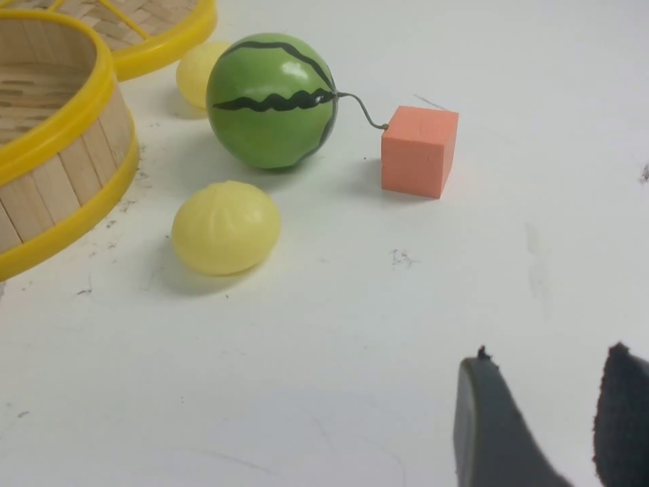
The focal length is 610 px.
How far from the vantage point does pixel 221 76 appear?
13.33 inches

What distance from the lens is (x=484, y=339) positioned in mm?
278

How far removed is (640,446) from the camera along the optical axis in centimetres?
9.5

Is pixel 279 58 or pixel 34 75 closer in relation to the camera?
pixel 279 58

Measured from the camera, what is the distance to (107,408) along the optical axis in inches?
10.30

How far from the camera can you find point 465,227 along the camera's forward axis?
33.2 cm

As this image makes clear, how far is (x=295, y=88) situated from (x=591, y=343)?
0.638 feet

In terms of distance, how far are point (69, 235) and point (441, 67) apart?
0.287m

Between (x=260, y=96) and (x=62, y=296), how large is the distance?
5.80 inches

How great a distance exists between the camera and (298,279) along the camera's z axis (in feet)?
1.020

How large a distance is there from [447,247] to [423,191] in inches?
1.73

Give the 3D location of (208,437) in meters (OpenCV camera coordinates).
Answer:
(-0.047, 0.080, 0.249)

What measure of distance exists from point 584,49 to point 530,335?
0.923 feet

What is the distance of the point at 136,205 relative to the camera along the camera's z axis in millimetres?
363

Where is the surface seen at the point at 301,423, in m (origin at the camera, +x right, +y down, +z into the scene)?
(-0.009, 0.074, 0.252)

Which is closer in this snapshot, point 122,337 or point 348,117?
point 122,337

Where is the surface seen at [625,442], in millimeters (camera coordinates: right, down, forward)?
(48, 32, 100)

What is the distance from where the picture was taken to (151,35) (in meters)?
0.492

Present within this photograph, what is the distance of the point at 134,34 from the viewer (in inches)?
19.21

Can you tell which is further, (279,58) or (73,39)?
(73,39)

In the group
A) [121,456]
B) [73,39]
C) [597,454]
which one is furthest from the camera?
[73,39]

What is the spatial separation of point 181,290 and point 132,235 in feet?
0.186

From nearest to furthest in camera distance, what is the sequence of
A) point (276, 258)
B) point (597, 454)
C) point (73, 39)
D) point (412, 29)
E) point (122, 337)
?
point (597, 454)
point (122, 337)
point (276, 258)
point (73, 39)
point (412, 29)
